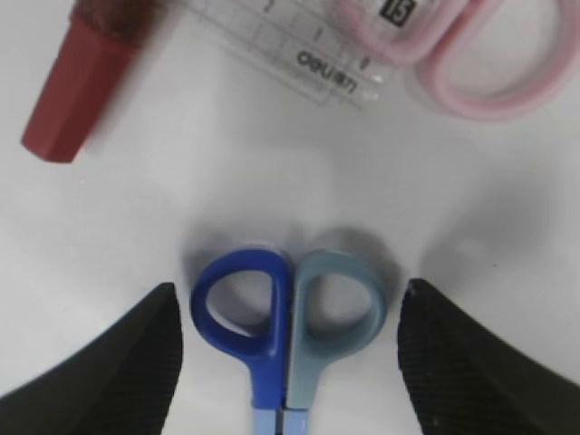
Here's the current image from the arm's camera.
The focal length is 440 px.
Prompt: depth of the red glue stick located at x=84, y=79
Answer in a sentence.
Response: The image puts the red glue stick located at x=84, y=79 at a depth of 8.9 cm.

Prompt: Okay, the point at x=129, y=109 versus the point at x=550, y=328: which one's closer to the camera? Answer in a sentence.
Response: Comparing the point at x=129, y=109 and the point at x=550, y=328, the smaller distance from the camera belongs to the point at x=129, y=109.

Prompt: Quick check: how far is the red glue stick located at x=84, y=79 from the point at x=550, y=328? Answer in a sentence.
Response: A string stretched from the red glue stick located at x=84, y=79 to the point at x=550, y=328 would measure 13.5 cm.

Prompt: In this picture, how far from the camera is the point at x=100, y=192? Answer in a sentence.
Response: Measured from the camera, the point at x=100, y=192 is 11.3 cm away.

